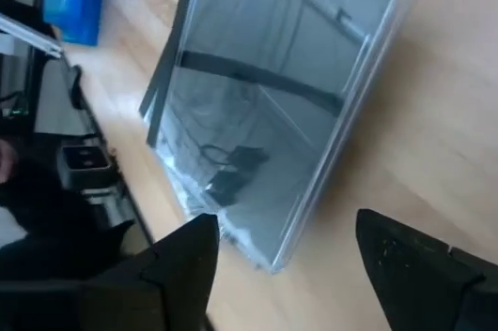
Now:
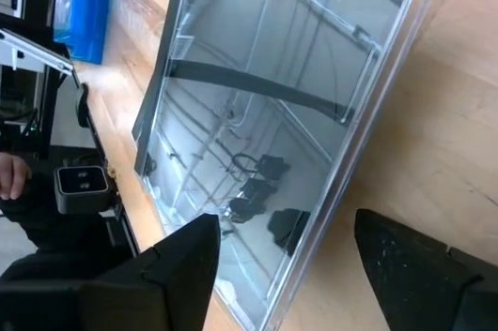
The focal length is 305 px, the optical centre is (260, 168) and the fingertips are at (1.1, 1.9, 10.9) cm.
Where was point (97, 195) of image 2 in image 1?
[100, 172]
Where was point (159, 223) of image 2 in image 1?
[168, 194]
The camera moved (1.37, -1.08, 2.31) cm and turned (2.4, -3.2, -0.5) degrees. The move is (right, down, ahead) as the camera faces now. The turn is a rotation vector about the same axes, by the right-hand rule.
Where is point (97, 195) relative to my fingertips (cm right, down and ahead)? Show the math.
Same point in image 1: (100, 172)
Lens distortion: small
Corrected for the turn = (100, 172) rotated by (-2.4, 3.2, 0.5) degrees = (121, 183)
Disparity in x = 121 - 97 = 24 px
Pixels from centre = 121 - 260 = -139 px
Depth = (focal length * move right - pixels from centre * move ahead) / disparity = (305 * 1.37 - (-139) * 2.31) / 24 = (417.85 - (-321.09)) / 24 = 738.94 / 24 = 30.8 cm
Right of the camera: about -16.7 cm
Down from the camera: about 2.7 cm
Offset = (right, down, depth) - fingertips = (-16.7, 2.7, 30.8) - (1.1, 1.9, 10.9) = (-17.8, 0.8, 19.9) cm
Between the fingers? no
